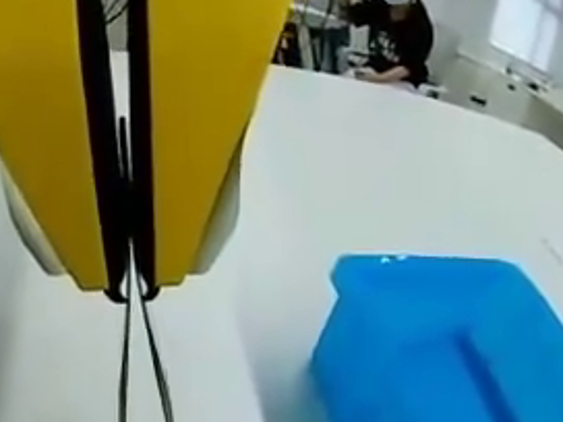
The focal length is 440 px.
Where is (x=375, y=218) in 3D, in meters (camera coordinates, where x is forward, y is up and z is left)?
(0.322, -0.004, -0.071)

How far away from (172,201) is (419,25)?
2.288 meters

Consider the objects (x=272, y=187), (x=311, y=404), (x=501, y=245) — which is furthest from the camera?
(x=501, y=245)

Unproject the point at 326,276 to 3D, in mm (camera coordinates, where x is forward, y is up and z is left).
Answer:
(247, -36, -26)

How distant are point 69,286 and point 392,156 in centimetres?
35.6

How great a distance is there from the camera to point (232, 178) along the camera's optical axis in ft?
0.177

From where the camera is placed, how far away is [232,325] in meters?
0.195

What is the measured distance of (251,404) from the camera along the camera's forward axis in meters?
0.162

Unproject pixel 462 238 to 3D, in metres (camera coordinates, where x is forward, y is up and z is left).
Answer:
(0.338, -0.018, -0.150)

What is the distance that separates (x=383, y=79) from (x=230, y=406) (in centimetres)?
206.7

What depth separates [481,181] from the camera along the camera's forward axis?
48.1cm

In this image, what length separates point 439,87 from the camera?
7.353 feet

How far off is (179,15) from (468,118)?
0.823 m

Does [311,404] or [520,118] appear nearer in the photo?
[311,404]

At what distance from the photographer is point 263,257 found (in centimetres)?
24.7

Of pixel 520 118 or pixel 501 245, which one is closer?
pixel 501 245

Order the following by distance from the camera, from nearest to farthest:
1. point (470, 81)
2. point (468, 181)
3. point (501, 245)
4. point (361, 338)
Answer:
point (361, 338) < point (501, 245) < point (468, 181) < point (470, 81)

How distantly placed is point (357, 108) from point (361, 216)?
0.296 m

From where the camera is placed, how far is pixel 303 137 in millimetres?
426

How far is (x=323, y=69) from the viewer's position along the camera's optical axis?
224.3cm

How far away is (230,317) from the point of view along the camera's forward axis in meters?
0.200

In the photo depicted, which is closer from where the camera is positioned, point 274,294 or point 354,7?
point 274,294
